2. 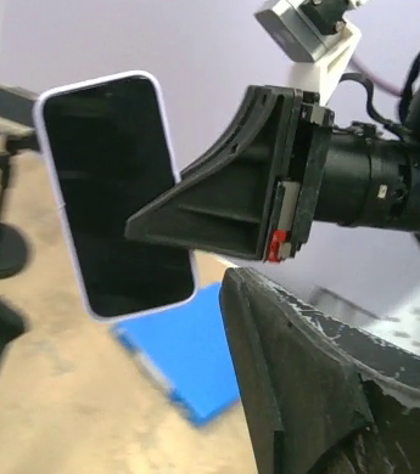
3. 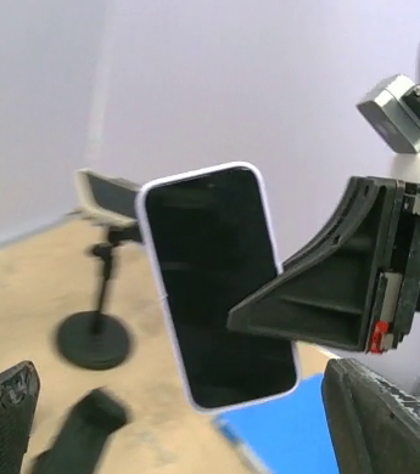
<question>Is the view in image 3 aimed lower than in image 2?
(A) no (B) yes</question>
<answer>(A)</answer>
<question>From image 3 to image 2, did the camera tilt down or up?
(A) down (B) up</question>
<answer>(A)</answer>
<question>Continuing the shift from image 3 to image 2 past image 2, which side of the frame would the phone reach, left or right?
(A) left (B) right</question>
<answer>(A)</answer>
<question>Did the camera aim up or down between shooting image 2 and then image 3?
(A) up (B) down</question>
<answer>(A)</answer>
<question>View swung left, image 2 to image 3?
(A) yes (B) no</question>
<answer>(A)</answer>
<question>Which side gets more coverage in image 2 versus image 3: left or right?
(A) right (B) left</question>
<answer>(A)</answer>
